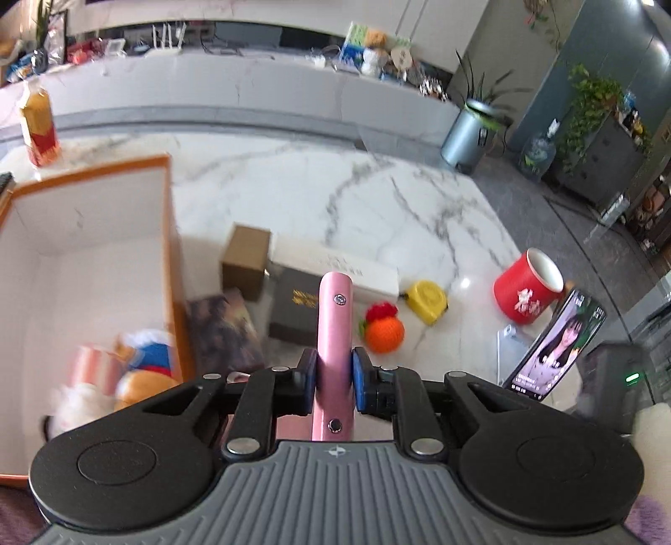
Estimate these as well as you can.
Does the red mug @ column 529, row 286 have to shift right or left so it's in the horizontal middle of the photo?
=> left
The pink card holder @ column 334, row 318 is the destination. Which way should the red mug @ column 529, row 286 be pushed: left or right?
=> left
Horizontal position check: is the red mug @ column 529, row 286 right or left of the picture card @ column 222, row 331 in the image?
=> right
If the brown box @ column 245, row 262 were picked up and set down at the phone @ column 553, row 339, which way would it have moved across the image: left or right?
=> right
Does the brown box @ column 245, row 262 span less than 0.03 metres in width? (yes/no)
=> no
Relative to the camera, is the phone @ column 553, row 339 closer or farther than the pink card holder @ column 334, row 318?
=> farther
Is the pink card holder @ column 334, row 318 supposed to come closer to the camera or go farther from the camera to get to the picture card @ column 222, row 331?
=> farther
